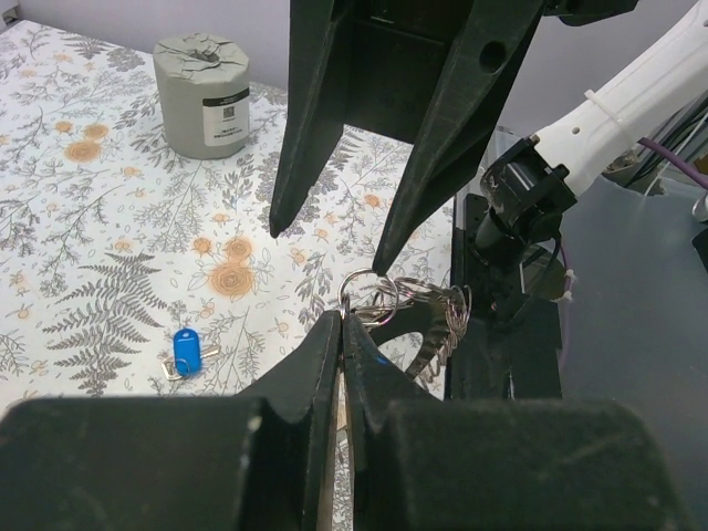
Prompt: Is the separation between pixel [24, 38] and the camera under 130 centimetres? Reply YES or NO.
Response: YES

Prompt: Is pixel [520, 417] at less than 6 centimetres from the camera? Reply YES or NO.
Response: YES

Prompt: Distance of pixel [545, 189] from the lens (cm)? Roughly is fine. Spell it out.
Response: forty-one centimetres

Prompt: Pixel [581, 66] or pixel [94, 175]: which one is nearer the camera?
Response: pixel [94, 175]

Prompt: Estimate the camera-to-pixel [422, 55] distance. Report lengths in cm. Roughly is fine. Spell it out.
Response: seventeen centimetres

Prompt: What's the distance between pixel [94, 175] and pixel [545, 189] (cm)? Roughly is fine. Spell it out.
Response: fifty centimetres

